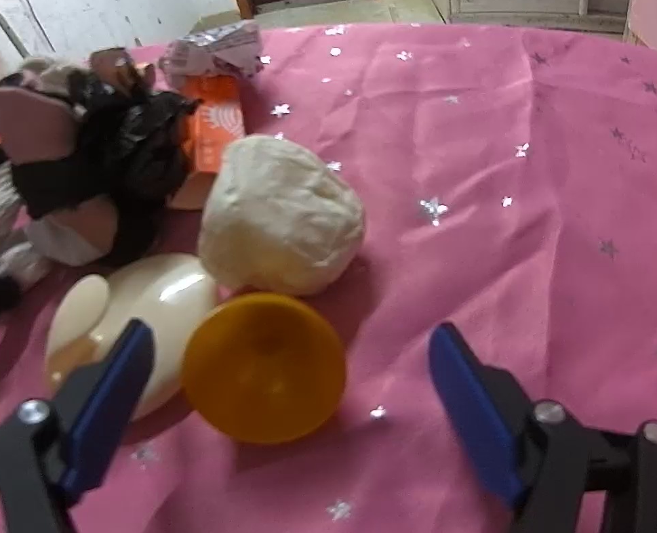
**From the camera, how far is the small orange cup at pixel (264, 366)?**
102 mm

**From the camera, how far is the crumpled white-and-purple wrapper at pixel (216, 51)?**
199 mm

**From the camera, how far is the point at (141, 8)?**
1629 mm

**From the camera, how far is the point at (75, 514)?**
103 mm

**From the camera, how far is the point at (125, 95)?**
136 mm

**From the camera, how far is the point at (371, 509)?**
99 mm

